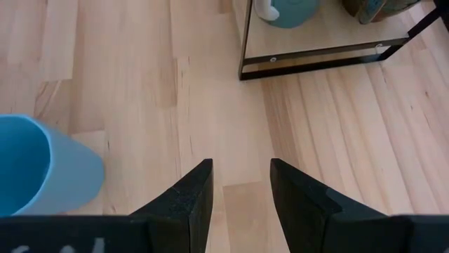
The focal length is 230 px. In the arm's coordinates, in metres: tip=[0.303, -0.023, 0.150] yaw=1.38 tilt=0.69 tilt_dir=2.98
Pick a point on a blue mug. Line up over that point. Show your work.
Blue mug: at (38, 172)
Spot straight below the gripper: (235, 191)
Offset right in the image: about -0.222 m
Offset up in the image: about 0.018 m
Image right, in the arm's axes = (cos(yaw), sin(yaw)) = (cos(1.38), sin(1.38)) = (0.190, 0.982)
Image up, in the arm's axes = (-sin(yaw), cos(yaw)) = (-0.982, 0.190)
Move = offset right * image right + offset up * image up = -0.222 * (0.190, 0.982) + 0.018 * (-0.982, 0.190) = (-0.060, -0.215) m
Target = tip + move = (0.303, -0.023) + (-0.060, -0.215) = (0.243, -0.238) m
Distance to move = sqrt((-0.060)^2 + (-0.215)^2) = 0.223 m
Already lined up (within 0.02 m)? 0.223 >= 0.02, so no
